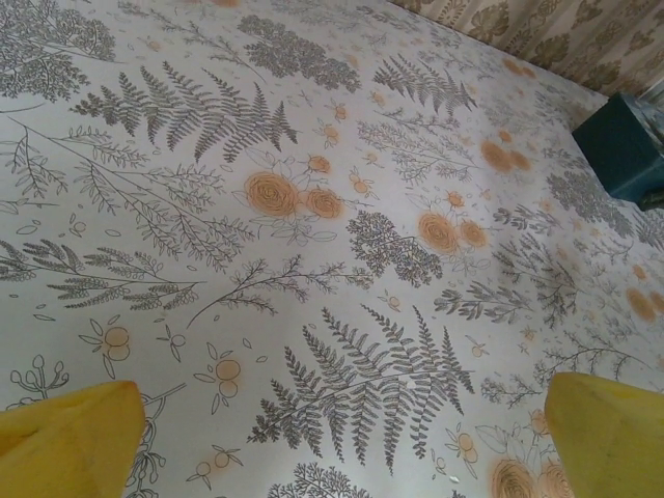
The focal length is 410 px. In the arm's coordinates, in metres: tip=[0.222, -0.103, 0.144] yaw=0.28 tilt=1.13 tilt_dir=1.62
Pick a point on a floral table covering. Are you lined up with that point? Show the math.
Floral table covering: at (326, 222)
Going straight down, the gripper lands at: (224, 469)
Offset right in the picture ≈ 0.049 m
Offset up in the picture ≈ 0.165 m
Picture right, in the arm's axes = (cos(yaw), sin(yaw)) = (cos(0.28), sin(0.28)) = (0.961, 0.276)
Picture up, in the arm's axes = (-sin(yaw), cos(yaw)) = (-0.276, 0.961)
Move = offset right * picture right + offset up * picture up = 0.049 * (0.961, 0.276) + 0.165 * (-0.276, 0.961) = (0.002, 0.172) m
Target = tip + move = (0.222, -0.103) + (0.002, 0.172) = (0.224, 0.069) m
Length of the move = sqrt(0.002^2 + 0.172^2) = 0.172 m
Lined up (within 0.02 m)? 0.172 >= 0.02, so no
